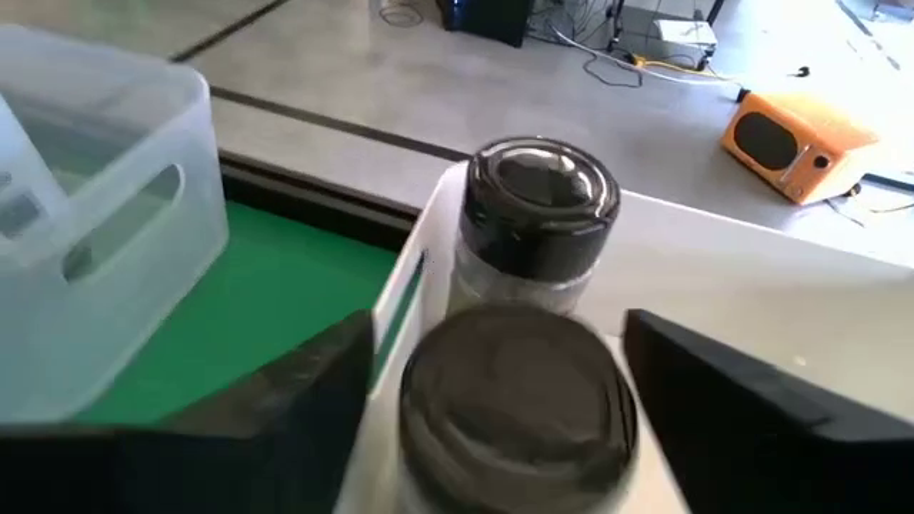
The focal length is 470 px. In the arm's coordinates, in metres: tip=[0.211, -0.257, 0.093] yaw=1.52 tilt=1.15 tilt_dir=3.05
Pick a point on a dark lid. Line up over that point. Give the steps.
Dark lid: at (540, 197)
Going straight down, the gripper lands at: (497, 348)
Gap right in the picture ≈ 0.015 m
Gap up in the picture ≈ 0.048 m
Picture right, in the arm's axes = (cos(yaw), sin(yaw)) = (cos(1.52), sin(1.52)) = (0.051, 0.999)
Picture up, in the arm's axes = (-sin(yaw), cos(yaw)) = (-0.999, 0.051)
Move = gap right × picture right + gap up × picture up = 0.015 × (0.051, 0.999) + 0.048 × (-0.999, 0.051) = (-0.047, 0.017) m
Target = tip + move = (0.211, -0.257) + (-0.047, 0.017) = (0.164, -0.240) m
Distance to move = √((-0.047)² + 0.017²) = 0.050 m
Lined up to begin with (within 0.02 m)? 0.050 ≥ 0.02, so no
